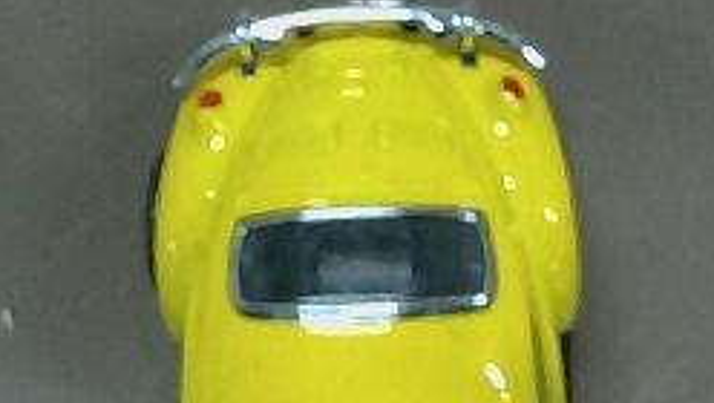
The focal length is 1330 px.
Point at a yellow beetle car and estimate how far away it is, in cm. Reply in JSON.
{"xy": [367, 263], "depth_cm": 13.1}
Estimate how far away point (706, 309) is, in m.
0.16
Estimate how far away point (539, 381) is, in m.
0.13
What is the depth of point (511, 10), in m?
0.16
